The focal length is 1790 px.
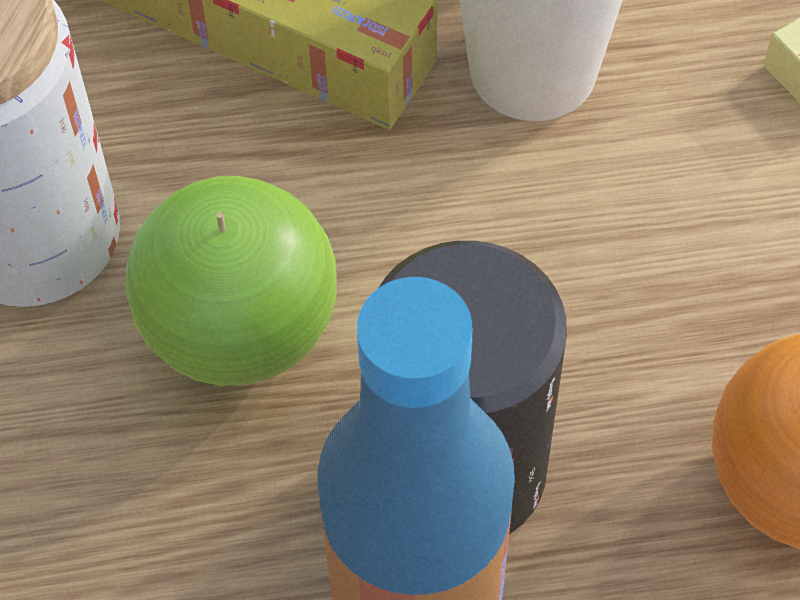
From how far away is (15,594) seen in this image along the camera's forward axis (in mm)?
673

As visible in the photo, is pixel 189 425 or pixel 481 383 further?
pixel 189 425

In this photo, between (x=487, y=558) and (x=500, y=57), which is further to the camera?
(x=500, y=57)

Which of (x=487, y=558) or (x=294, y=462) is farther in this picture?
(x=294, y=462)

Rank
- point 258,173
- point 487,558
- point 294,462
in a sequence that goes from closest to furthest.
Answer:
1. point 487,558
2. point 294,462
3. point 258,173

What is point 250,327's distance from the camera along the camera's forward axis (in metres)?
0.661

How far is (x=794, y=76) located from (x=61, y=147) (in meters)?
0.319

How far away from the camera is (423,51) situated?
0.770m

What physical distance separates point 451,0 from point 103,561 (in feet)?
0.990

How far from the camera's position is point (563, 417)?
0.707m

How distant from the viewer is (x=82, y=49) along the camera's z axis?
800 mm

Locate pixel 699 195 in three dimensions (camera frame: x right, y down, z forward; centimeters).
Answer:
(12.7, -4.4, 75.8)

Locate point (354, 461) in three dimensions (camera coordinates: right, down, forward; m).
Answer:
(-0.013, 0.046, 0.516)

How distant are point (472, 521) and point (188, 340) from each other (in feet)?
0.585

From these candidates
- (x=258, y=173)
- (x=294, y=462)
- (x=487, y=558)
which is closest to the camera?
(x=487, y=558)

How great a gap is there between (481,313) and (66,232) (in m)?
0.191

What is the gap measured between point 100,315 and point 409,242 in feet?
0.430

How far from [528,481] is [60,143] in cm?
21.0

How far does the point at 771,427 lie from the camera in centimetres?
63.0

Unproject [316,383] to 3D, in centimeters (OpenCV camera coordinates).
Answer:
(-3.3, 3.3, 71.6)

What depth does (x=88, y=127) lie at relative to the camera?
67.7 cm

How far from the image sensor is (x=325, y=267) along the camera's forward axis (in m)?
0.680

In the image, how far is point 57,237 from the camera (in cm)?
69.4
